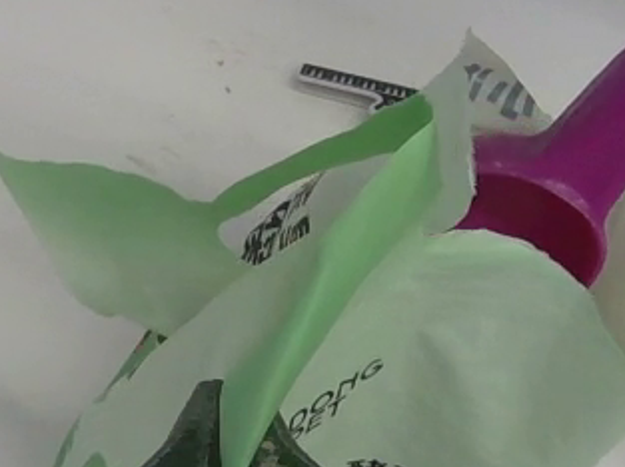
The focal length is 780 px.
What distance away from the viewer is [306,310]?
0.12 metres

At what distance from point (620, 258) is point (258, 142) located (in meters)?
0.31

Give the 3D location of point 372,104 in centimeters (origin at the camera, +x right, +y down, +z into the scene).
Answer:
(3.7, -8.2, 51.3)

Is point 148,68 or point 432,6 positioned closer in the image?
point 148,68

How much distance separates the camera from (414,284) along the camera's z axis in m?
0.17

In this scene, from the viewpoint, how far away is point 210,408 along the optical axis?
0.406 feet

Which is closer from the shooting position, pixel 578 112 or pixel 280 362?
pixel 280 362

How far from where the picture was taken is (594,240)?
20.6 centimetres

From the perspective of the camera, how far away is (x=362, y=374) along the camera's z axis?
0.18 meters

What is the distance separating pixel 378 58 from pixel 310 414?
39.3 cm

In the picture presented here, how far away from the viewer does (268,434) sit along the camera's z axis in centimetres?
11.2

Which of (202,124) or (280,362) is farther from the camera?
(202,124)

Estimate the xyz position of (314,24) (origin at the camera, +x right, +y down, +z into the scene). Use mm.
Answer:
(0, -142, 550)

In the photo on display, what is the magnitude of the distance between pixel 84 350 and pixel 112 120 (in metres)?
0.16

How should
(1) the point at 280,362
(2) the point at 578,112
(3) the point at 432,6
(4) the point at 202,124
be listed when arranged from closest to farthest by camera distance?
(1) the point at 280,362 → (2) the point at 578,112 → (4) the point at 202,124 → (3) the point at 432,6

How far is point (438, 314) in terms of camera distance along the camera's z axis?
17.8 centimetres

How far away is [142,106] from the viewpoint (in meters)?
0.51

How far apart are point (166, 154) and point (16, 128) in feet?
0.33

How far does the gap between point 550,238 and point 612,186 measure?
0.02 meters

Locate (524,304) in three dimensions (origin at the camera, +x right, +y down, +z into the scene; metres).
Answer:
(0.048, 0.016, 0.181)

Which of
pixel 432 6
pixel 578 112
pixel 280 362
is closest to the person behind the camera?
pixel 280 362

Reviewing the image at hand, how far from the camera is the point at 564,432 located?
19.6cm

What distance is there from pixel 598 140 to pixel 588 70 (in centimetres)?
37.3
